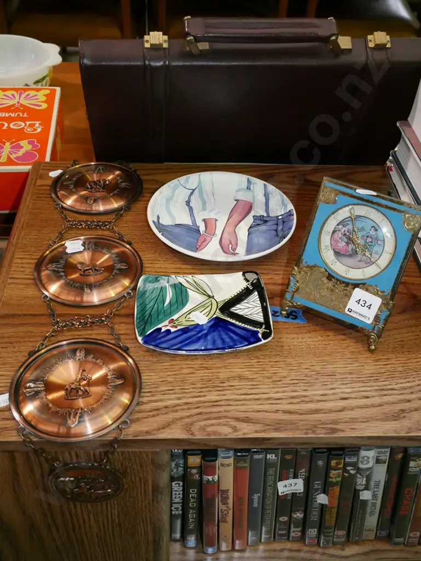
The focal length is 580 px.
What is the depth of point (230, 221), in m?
0.623
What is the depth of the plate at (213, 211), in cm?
63.3
